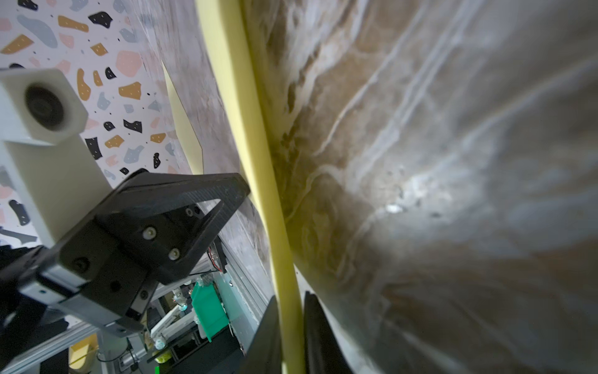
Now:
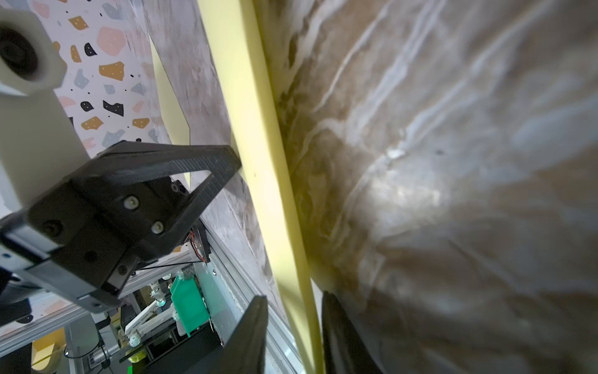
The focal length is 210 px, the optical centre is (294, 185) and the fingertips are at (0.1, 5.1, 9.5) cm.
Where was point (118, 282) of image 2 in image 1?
[140, 307]
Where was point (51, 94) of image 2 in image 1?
[77, 138]
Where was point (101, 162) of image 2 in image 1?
[121, 198]
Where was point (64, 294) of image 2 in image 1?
[93, 322]
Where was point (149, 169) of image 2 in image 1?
[165, 202]
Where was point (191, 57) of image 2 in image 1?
[199, 86]
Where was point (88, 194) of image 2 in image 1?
[111, 229]
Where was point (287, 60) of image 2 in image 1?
[287, 105]
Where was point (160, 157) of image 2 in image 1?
[174, 189]
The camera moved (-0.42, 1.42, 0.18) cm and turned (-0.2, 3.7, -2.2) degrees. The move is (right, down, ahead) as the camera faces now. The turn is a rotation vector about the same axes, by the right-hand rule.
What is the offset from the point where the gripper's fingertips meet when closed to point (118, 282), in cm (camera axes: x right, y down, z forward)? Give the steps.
Match in image 1: (140, 307)
Lens distortion: small, but non-square pixels can throw off triangulation
Estimated depth ≈ 12.8 cm
Right of the camera ≈ -10.8 cm
Down from the camera ≈ 5.5 cm
Offset = (right, down, depth) - fingertips = (-10.8, 5.5, 12.8) - (0.1, 5.1, 9.5) = (-10.9, 0.4, 3.3) cm
Between the fingers? no
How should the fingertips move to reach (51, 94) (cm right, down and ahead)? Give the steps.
Match in image 1: (77, 138)
Lens distortion: small, but non-square pixels can throw off triangulation
Estimated depth ≈ 11.7 cm
Right of the camera ≈ -13.7 cm
Down from the camera ≈ -4.8 cm
Offset = (right, down, depth) - fingertips = (-13.7, -4.8, 11.7) - (0.1, 5.1, 9.5) = (-13.8, -9.9, 2.2) cm
Between the fingers? no
